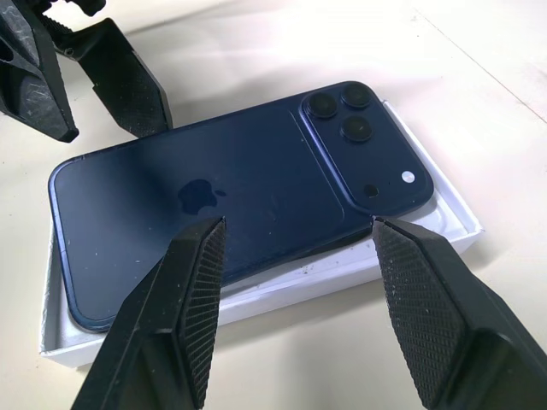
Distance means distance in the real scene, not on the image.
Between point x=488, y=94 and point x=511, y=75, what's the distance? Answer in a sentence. Taking depth into account, point x=488, y=94 and point x=511, y=75 are 0.035 meters apart.
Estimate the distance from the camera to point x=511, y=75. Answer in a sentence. In camera coordinates, point x=511, y=75 has a depth of 0.263 meters.
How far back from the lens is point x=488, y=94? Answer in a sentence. Point x=488, y=94 sits 0.250 meters from the camera.
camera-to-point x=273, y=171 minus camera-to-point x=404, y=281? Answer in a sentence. The camera's distance to point x=273, y=171 is greater than its distance to point x=404, y=281 by 0.077 meters.
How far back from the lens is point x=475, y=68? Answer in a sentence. From the lens, point x=475, y=68 is about 0.268 meters away.
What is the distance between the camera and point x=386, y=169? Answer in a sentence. Relative to the camera, point x=386, y=169 sits at a depth of 0.169 meters.
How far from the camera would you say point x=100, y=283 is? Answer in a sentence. Point x=100, y=283 appears at a camera distance of 0.129 meters.
